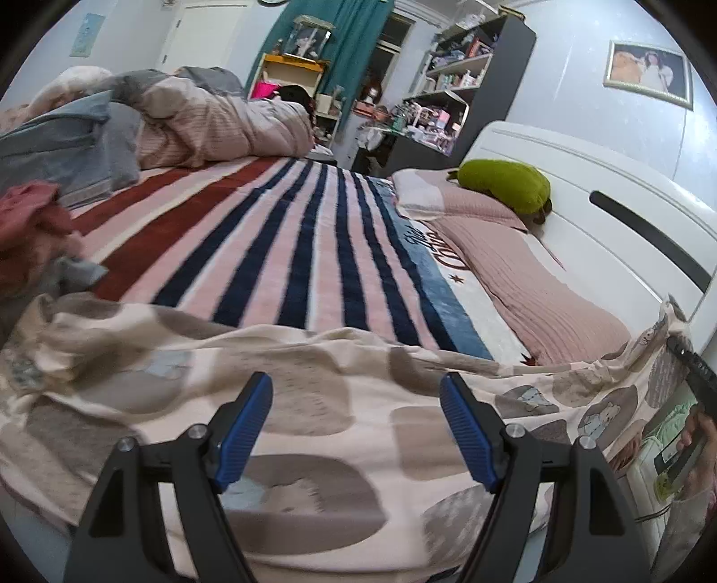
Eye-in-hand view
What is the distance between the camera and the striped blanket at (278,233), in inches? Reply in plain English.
Along the camera's viewing axis, the striped blanket at (278,233) is 17.2in out.
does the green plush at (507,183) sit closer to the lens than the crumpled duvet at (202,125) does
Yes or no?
No
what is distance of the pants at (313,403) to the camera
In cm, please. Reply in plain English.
From the lens, the pants at (313,403) is about 19.7cm away.
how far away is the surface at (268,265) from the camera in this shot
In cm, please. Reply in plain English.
The camera is separated from the surface at (268,265) by 34.6cm.
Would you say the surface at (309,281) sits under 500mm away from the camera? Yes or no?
Yes
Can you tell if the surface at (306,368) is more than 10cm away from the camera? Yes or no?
Yes
